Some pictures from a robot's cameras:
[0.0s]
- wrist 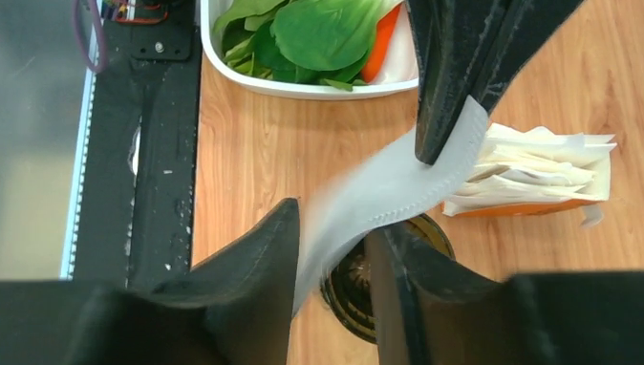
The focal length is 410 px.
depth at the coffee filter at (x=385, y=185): 131mm.
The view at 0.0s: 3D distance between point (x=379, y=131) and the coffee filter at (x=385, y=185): 394mm.
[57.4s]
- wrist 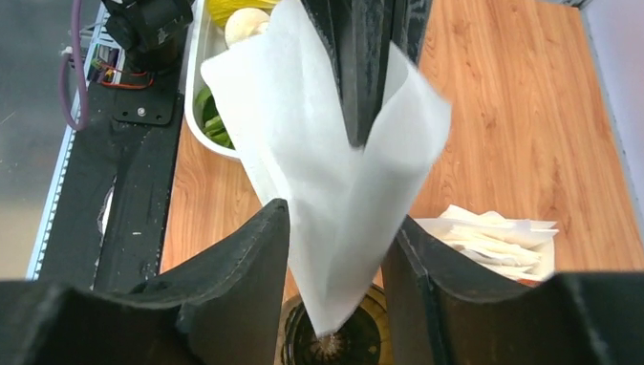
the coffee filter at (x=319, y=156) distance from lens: 127mm.
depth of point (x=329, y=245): 130mm.
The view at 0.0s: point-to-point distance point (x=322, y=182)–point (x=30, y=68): 367mm.
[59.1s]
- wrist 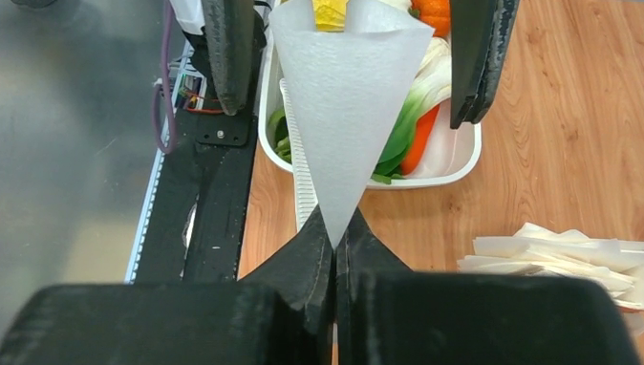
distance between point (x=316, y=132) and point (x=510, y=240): 367mm.
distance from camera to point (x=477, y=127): 503mm.
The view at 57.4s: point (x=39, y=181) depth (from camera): 481mm.
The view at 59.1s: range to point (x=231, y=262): 514mm.
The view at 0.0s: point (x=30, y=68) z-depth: 482mm.
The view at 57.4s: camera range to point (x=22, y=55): 523mm.
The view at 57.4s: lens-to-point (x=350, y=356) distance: 388mm.
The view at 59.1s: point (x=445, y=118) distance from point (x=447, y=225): 153mm.
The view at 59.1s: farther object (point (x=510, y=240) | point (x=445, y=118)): Point (x=445, y=118).
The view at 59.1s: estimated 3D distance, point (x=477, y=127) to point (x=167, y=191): 404mm.
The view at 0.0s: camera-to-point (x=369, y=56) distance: 463mm.
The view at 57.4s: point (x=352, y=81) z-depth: 98mm.
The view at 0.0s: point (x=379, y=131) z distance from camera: 516mm.
